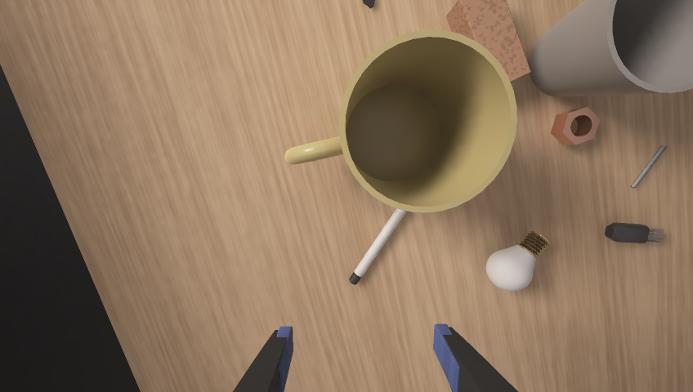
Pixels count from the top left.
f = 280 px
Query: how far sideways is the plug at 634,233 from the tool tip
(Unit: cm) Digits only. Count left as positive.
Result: -23.5
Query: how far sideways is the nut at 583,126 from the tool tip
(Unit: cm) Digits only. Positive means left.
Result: -18.6
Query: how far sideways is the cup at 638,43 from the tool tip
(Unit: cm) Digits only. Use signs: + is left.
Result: -19.4
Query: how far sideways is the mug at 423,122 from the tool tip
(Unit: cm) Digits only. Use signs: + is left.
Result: -5.7
